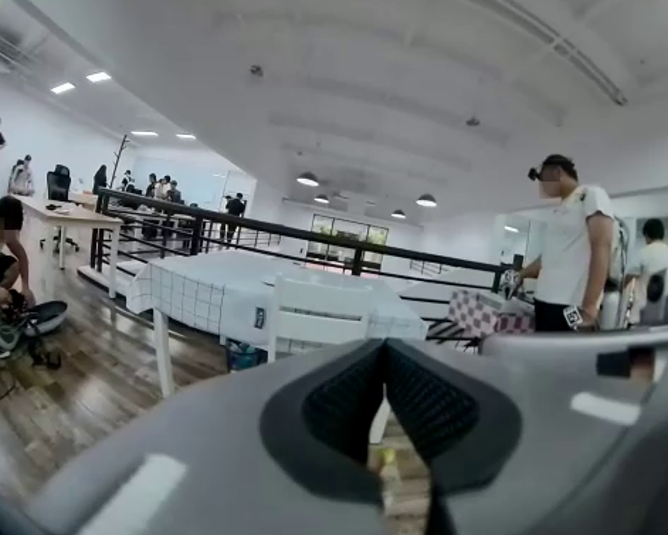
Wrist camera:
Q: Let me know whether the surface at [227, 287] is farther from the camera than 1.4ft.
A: yes
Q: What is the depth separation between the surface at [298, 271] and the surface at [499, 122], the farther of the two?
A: 3.5ft
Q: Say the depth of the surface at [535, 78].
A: 4.4ft
